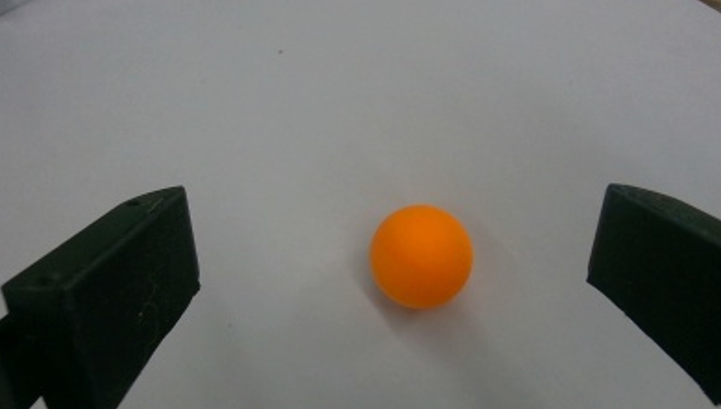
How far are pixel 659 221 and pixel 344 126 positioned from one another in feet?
0.506

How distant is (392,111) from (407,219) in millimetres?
80

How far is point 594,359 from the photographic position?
0.512ft

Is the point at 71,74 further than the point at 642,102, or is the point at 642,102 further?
the point at 71,74

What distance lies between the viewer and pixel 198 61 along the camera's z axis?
232mm

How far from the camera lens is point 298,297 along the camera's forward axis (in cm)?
17.4

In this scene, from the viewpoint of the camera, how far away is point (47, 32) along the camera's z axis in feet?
0.819

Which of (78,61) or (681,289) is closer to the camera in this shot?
(681,289)

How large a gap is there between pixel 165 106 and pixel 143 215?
0.170 m

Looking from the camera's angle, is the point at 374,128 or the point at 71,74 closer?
the point at 374,128

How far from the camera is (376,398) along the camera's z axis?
6.14 inches

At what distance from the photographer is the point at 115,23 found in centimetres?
24.9

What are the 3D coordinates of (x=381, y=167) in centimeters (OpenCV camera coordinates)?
(1.0, -1.8, 19.7)

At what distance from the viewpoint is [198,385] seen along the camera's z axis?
162 mm

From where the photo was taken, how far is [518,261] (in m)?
0.174

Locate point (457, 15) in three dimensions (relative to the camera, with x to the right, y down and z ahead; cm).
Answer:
(5.6, -11.0, 23.3)

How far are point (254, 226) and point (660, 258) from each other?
156 millimetres

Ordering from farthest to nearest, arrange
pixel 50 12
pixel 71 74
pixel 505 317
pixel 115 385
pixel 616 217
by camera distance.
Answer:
pixel 50 12 → pixel 71 74 → pixel 505 317 → pixel 616 217 → pixel 115 385

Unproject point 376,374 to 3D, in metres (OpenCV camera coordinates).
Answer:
(0.006, 0.068, 0.159)

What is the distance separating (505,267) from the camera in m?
0.173

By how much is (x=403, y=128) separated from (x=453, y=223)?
0.241 feet

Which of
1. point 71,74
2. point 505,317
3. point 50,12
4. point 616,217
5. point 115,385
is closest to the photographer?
point 115,385

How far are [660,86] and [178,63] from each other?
0.262 meters
